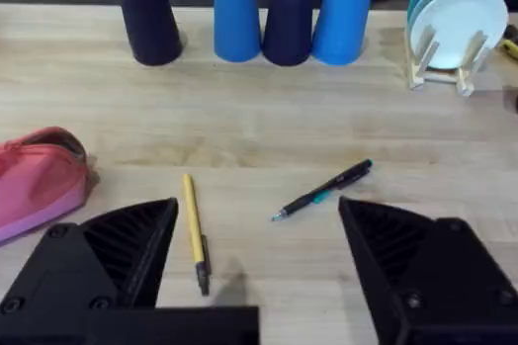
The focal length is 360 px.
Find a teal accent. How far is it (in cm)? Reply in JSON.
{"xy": [320, 197], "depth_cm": 41.9}
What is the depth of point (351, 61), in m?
0.540
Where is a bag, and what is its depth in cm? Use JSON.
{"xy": [10, 184], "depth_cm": 34.7}
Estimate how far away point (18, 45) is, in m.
0.554
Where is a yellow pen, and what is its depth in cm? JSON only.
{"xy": [197, 238], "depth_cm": 39.0}
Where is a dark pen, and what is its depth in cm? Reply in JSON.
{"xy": [358, 171], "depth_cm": 43.4}
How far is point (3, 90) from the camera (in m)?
0.506
